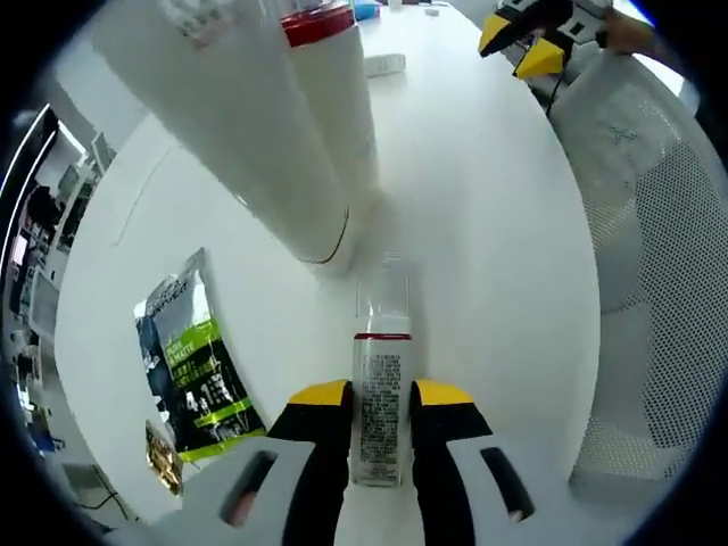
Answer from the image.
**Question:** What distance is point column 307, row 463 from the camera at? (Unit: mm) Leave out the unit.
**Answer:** 50

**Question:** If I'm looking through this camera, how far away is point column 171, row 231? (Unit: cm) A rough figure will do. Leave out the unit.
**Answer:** 19

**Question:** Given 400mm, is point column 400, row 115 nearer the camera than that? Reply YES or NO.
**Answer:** YES.

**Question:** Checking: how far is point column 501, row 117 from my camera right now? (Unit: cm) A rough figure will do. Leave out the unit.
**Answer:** 19

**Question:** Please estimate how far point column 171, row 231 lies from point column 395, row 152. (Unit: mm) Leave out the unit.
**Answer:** 237

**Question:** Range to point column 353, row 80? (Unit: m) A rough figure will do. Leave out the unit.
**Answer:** 0.08

